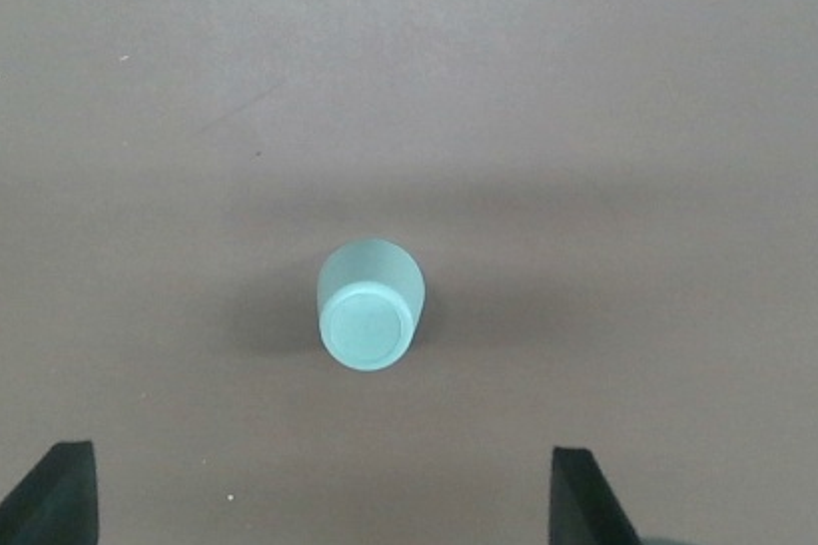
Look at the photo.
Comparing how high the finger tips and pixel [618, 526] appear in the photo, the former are higher.
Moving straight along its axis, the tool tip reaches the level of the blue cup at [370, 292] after 29.4 cm.
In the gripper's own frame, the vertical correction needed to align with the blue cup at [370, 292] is 3.8 cm down.
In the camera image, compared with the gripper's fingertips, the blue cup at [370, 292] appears higher.
